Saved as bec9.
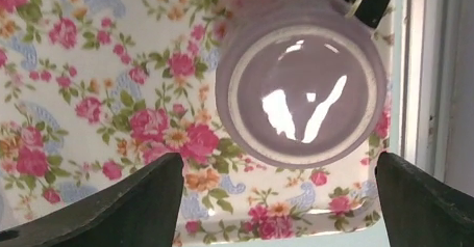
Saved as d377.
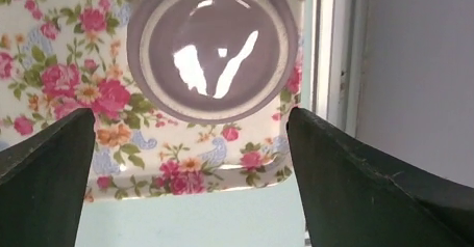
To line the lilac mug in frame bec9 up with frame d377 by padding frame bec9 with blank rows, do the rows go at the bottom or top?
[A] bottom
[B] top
A
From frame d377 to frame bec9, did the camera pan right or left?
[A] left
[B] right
A
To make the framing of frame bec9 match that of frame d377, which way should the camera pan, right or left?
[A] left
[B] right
B
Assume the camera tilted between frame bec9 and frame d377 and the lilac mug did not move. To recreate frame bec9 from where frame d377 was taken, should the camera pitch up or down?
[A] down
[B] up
B
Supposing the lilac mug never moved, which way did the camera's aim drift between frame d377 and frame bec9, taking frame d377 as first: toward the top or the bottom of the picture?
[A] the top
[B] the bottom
A
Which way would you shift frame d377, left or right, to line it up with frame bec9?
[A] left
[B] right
B
